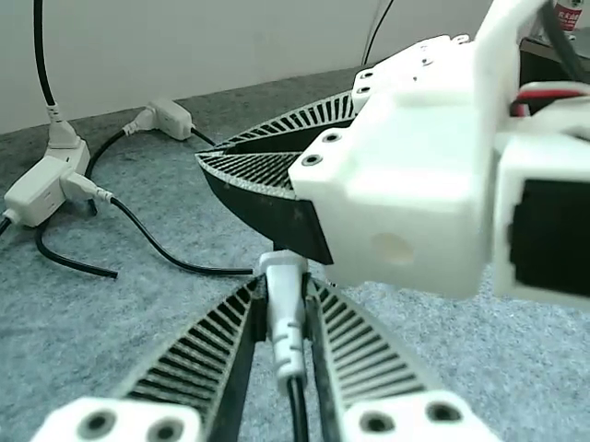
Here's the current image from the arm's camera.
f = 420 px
The spot at pixel (33, 223) and the white plug at (284, 318) differ in depth, and the closer of them is the white plug at (284, 318).
The spot at pixel (400, 28) appears at a camera distance of 65.4cm.
In camera coordinates, the spot at pixel (27, 198) has a depth of 33.4cm.
Compared with the spot at pixel (25, 38), the spot at pixel (278, 64) is farther from the lens by 19.1cm.
From the lens, the spot at pixel (304, 272) is about 13.4cm away.
The camera sees the spot at pixel (191, 366) at a depth of 8.8cm.
In the real scene, the white plug at (284, 318) and the spot at pixel (27, 198) are separated by 30.5cm, point to point.
